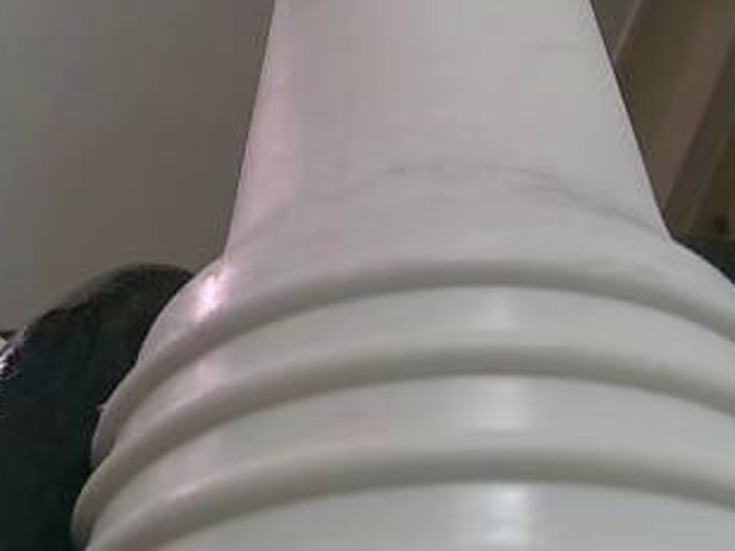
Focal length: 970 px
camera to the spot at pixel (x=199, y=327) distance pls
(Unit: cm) roughly 6.4 cm
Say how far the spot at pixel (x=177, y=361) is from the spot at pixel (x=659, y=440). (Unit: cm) roughly 3.1 cm
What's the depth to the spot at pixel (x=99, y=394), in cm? roughly 6.9 cm
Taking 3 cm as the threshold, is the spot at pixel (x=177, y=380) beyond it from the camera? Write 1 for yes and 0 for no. 1
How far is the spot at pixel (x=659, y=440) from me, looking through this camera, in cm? roughly 6.2 cm
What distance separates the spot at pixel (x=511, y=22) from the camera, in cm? roughly 7.7 cm
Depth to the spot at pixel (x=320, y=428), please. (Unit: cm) roughly 6.2 cm
